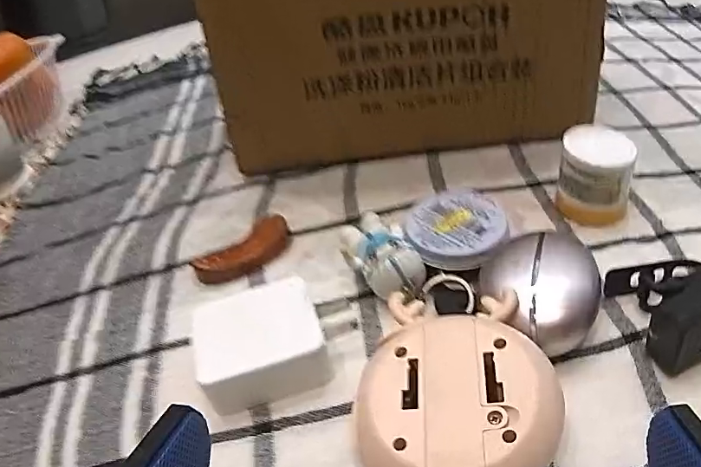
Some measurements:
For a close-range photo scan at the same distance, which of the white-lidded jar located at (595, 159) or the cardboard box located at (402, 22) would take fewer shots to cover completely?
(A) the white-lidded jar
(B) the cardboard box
(A) the white-lidded jar
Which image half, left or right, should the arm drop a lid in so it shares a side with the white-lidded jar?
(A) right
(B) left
(A) right
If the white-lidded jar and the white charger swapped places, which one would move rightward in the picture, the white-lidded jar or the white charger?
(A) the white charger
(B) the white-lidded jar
(A) the white charger
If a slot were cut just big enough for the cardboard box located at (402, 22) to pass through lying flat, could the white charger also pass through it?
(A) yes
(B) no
(A) yes
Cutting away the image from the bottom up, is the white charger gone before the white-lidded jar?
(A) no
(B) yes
(B) yes
